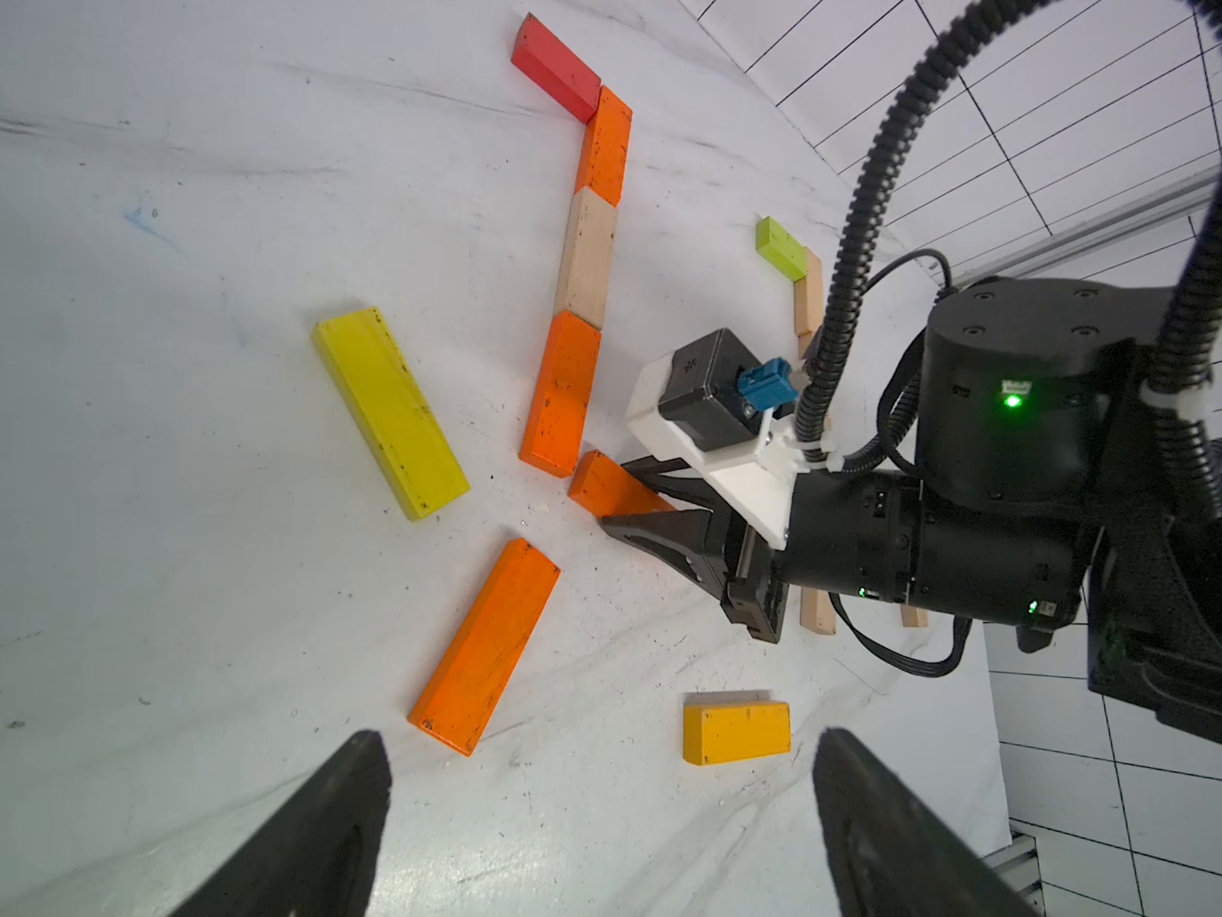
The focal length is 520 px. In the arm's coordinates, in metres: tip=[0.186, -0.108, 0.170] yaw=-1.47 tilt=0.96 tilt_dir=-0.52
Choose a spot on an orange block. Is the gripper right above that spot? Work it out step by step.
Orange block: at (464, 689)
Spot straight below the gripper: (347, 673)
Error right in the image ≈ 0.044 m
Error up in the image ≈ -0.009 m
Image right, in the arm's axes = (cos(yaw), sin(yaw)) = (cos(-1.47), sin(-1.47)) = (0.101, -0.995)
Image up, in the arm's axes = (-sin(yaw), cos(yaw)) = (0.995, 0.101)
Move = error right * image right + error up * image up = 0.044 * (0.101, -0.995) + (-0.009) * (0.995, 0.101) = (-0.005, -0.045) m
Target = tip + move = (0.186, -0.108) + (-0.005, -0.045) = (0.181, -0.153) m
Length of the move = sqrt((-0.005)^2 + (-0.045)^2) = 0.045 m
Lined up (within 0.02 m)? 0.045 >= 0.02, so no
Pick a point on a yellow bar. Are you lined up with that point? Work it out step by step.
Yellow bar: at (367, 367)
Spot straight below the gripper: (347, 673)
Error right in the image ≈ -0.010 m, after correcting for the viewing angle (in raw pixels, the point is right of the landing spot)
Error up in the image ≈ 0.118 m
Image right, in the arm's axes = (cos(yaw), sin(yaw)) = (cos(-1.47), sin(-1.47)) = (0.101, -0.995)
Image up, in the arm's axes = (-sin(yaw), cos(yaw)) = (0.995, 0.101)
Move = error right * image right + error up * image up = -0.010 * (0.101, -0.995) + 0.118 * (0.995, 0.101) = (0.116, 0.022) m
Target = tip + move = (0.186, -0.108) + (0.116, 0.022) = (0.302, -0.086) m
Length of the move = sqrt(0.116^2 + 0.022^2) = 0.118 m
Lined up (within 0.02 m)? 0.118 >= 0.02, so no
